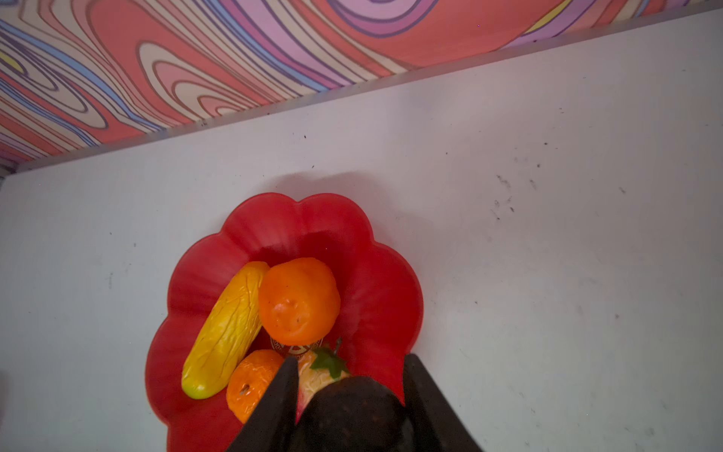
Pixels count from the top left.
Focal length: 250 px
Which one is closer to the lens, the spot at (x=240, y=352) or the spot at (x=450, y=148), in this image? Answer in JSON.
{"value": "spot at (x=240, y=352)"}

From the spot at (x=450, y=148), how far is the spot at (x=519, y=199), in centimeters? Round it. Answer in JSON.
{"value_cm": 9}

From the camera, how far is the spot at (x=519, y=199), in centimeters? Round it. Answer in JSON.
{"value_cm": 26}

